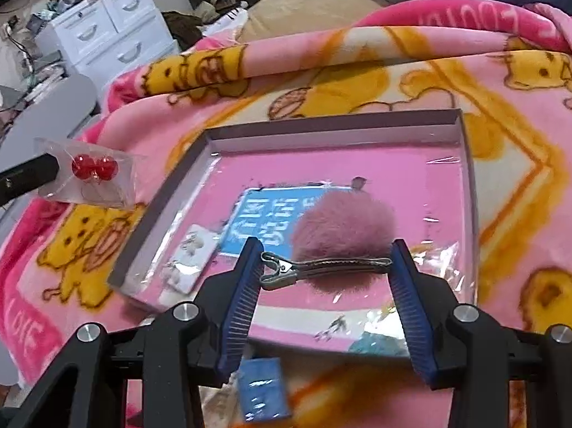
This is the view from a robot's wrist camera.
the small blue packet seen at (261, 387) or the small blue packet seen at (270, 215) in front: the small blue packet seen at (261, 387)
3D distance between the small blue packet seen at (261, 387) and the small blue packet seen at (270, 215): 6.5 in
